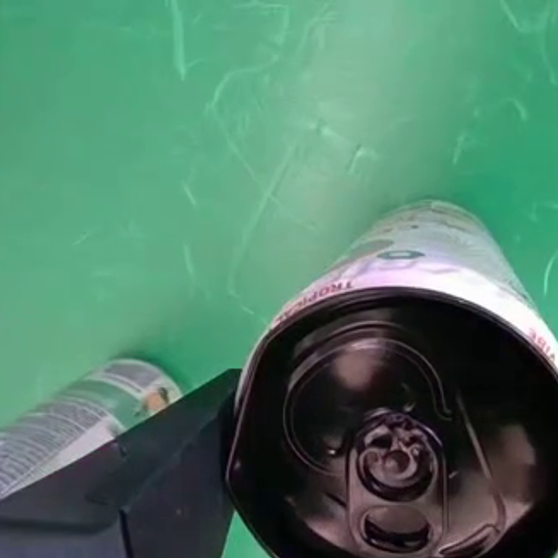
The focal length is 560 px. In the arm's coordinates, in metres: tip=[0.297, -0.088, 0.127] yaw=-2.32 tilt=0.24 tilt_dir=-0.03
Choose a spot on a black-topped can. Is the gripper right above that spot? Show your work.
Black-topped can: at (406, 458)
Going straight down, the gripper lands at: (417, 402)
Gap right in the image ≈ 0.000 m
Gap up in the image ≈ -0.001 m
Image right, in the arm's axes = (cos(yaw), sin(yaw)) = (cos(-2.32), sin(-2.32)) = (-0.681, -0.732)
Image up, in the arm's axes = (-sin(yaw), cos(yaw)) = (0.732, -0.681)
Move = gap right × image right + gap up × image up = 0.000 × (-0.681, -0.732) + (-0.001) × (0.732, -0.681) = (-0.001, 0.001) m
New position = tip + move = (0.297, -0.088) + (-0.001, 0.001) = (0.296, -0.087) m
Distance to move = √((-0.001)² + 0.001²) = 0.001 m
Lined up (within 0.02 m)? 0.001 < 0.02, so yes
